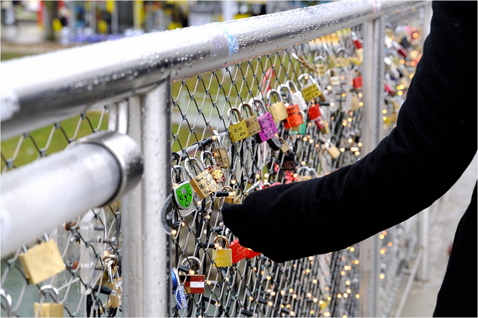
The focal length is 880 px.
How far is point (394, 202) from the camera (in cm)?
109.0
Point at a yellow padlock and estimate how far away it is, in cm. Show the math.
Pixel: (42, 262)
Opposite edges: (25, 274), (59, 250)
Size in the image = sqrt((59 - 25)^2 + (274 - 250)^2) = 42 px
Real size: about 4.1 cm
Depth = focal length * real size / size in the image = 880 * 4.1 / 42 = 85.9 cm
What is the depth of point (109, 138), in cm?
88.4
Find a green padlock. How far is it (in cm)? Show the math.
Pixel: (181, 190)
Opposite edges: (178, 165), (184, 209)
Size in the image = sqrt((184 - 178)^2 + (209 - 165)^2) = 44 px
Real size: about 5.8 cm
Depth = focal length * real size / size in the image = 880 * 5.8 / 44 = 116.0 cm
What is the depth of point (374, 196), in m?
1.095
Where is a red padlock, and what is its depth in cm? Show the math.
Pixel: (292, 114)
Opposite edges: (282, 87), (294, 126)
Size in the image = sqrt((294 - 282)^2 + (126 - 87)^2) = 41 px
Real size: about 7.2 cm
Depth = focal length * real size / size in the image = 880 * 7.2 / 41 = 154.5 cm
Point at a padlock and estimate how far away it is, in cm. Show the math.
Pixel: (114, 282)
Opposite edges: (110, 255), (117, 307)
Size in the image = sqrt((117 - 110)^2 + (307 - 255)^2) = 52 px
Real size: about 6.5 cm
Depth = focal length * real size / size in the image = 880 * 6.5 / 52 = 110.0 cm
